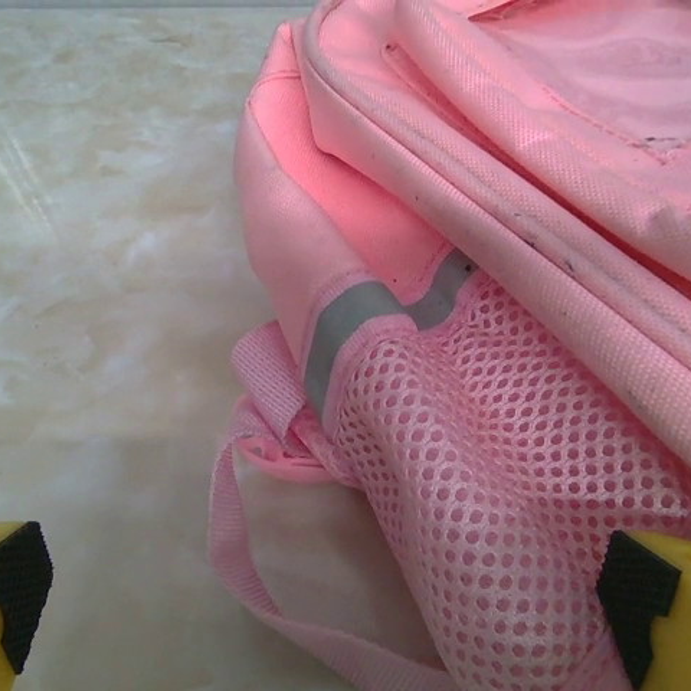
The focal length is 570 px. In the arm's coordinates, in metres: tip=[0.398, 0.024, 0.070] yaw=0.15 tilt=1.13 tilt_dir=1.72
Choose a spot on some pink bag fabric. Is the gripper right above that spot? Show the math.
Pink bag fabric: pixel (517, 208)
Where the gripper would land: (323, 636)
Gap right in the picture ≈ 0.040 m
Gap up in the picture ≈ 0.064 m
Picture right, in the arm's axes = (cos(yaw), sin(yaw)) = (cos(0.15), sin(0.15)) = (0.989, 0.149)
Picture up, in the arm's axes = (-sin(yaw), cos(yaw)) = (-0.149, 0.989)
Move = gap right · picture right + gap up · picture up = 0.040 · (0.989, 0.149) + 0.064 · (-0.149, 0.989) = (0.030, 0.069) m
Goal = tip + move = (0.398, 0.024) + (0.030, 0.069) = (0.428, 0.093) m
Length of the move = √(0.030² + 0.069²) = 0.075 m
Lined up (within 0.02 m)? 0.075 ≥ 0.02, so no
